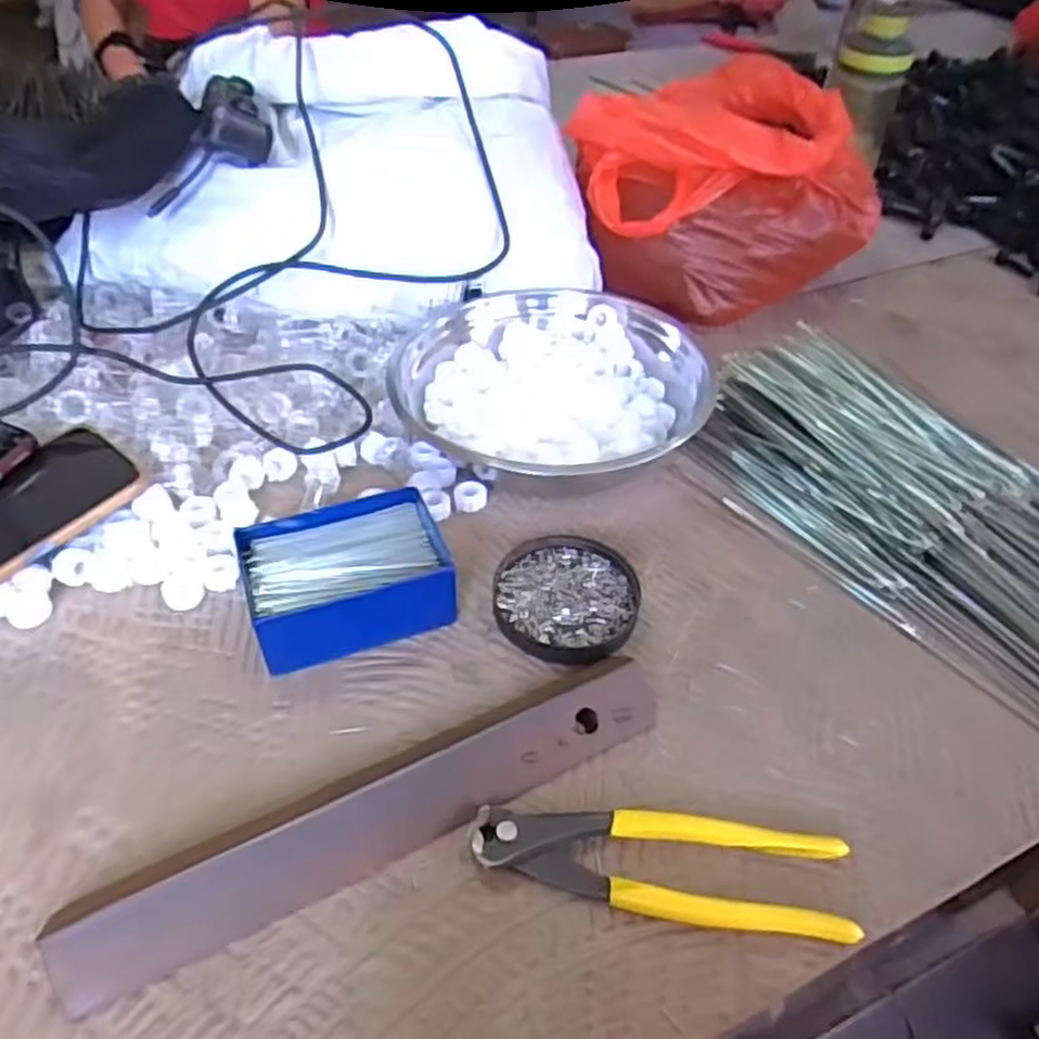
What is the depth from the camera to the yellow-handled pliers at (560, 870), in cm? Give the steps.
Opposite edges: (474, 858), (855, 922)
Real span across the view ≈ 17.3 cm
Span in pixels = √((855 − 474)² + (922 − 858)²) = 386 px
Focal length ≈ 800 px
Depth = focal length × real span ÷ span in pixels = 800 × 17.3 ÷ 386 = 35.9 cm
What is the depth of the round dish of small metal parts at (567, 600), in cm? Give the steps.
Opposite edges: (492, 600), (641, 600)
Real span across the view ≈ 8.9 cm
Span in pixels = 641 − 492 = 149 px
Depth = focal length × real span ÷ span in pixels = 800 × 8.9 ÷ 149 = 47.8 cm
